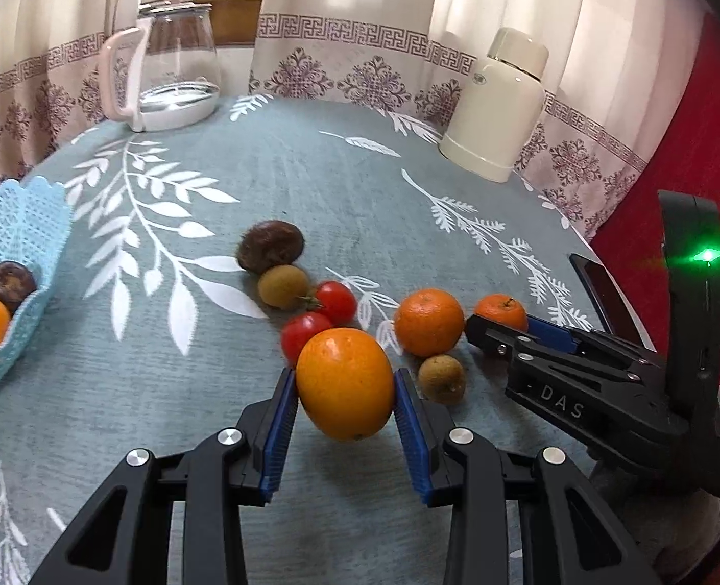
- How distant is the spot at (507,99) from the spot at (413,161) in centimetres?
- 17.8 cm
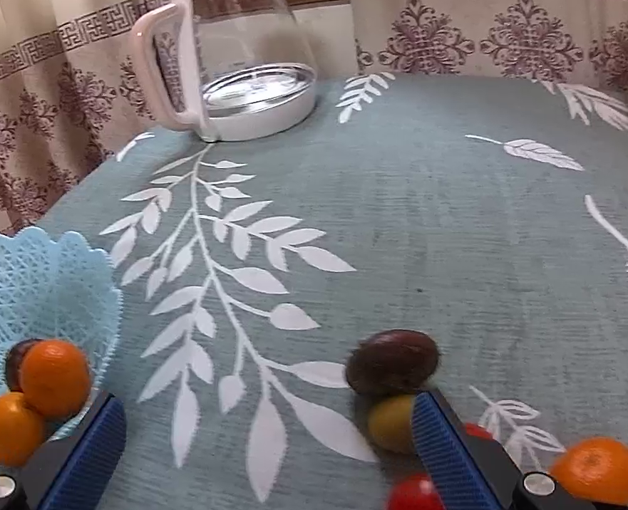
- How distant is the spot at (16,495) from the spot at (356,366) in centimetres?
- 14.3 cm
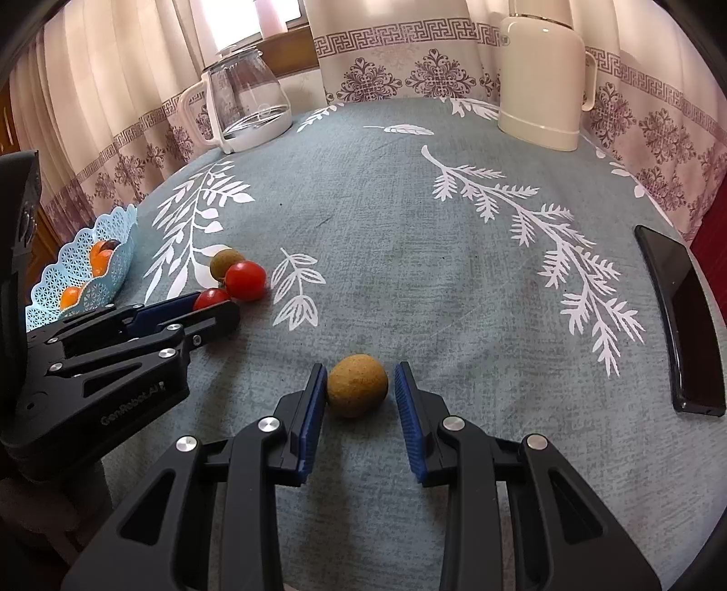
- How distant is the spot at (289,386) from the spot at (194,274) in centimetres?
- 14.6 cm
